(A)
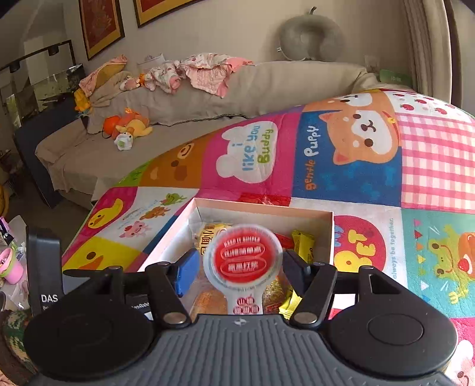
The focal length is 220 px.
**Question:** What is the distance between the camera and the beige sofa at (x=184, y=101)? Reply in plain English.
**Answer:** Roughly 1177 mm from the viewpoint.

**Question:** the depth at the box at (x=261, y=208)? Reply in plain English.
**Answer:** About 294 mm from the camera.

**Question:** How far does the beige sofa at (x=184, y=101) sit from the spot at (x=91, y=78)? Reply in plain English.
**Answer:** My estimate is 1034 mm.

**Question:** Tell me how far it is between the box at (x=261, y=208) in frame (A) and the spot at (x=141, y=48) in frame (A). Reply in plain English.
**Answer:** 1756 mm

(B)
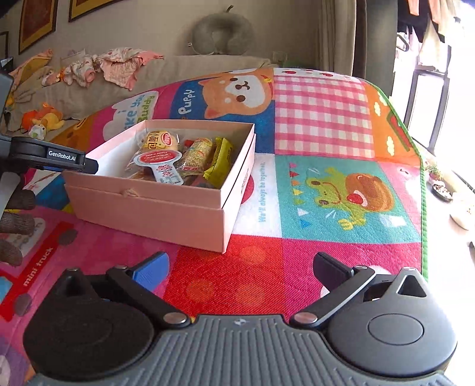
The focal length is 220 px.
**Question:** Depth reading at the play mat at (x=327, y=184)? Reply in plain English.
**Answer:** Approximately 314 mm.

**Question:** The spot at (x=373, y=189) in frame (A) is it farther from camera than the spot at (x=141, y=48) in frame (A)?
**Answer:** Nope.

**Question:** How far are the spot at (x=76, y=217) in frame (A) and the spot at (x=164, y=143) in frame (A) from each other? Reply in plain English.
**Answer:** Around 1065 mm, point to point.

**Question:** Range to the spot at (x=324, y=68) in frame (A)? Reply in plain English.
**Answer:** About 806 mm.

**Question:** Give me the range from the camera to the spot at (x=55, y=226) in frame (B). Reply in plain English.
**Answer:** Estimated at 212 mm.

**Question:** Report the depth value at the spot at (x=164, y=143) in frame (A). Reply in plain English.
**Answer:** Roughly 1033 mm.

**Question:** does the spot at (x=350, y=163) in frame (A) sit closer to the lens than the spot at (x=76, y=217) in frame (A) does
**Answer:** Yep.

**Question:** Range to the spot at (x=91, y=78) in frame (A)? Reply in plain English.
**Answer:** I'd estimate 1329 mm.

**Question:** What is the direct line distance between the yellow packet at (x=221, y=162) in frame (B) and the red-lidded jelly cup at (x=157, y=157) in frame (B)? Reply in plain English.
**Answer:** It's about 80 mm.

